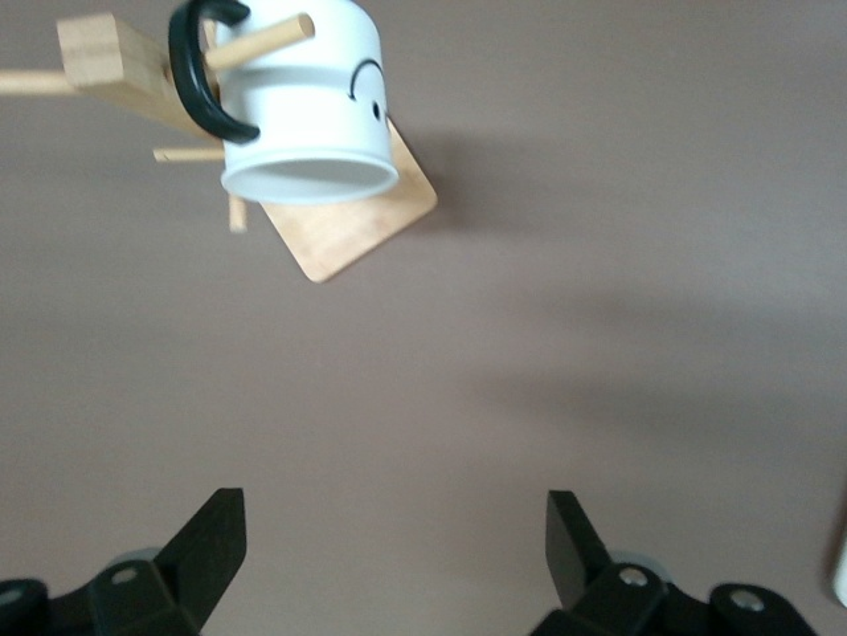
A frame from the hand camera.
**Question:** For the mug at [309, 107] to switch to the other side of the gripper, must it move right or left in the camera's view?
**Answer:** right

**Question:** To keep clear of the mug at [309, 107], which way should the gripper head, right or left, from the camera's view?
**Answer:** right

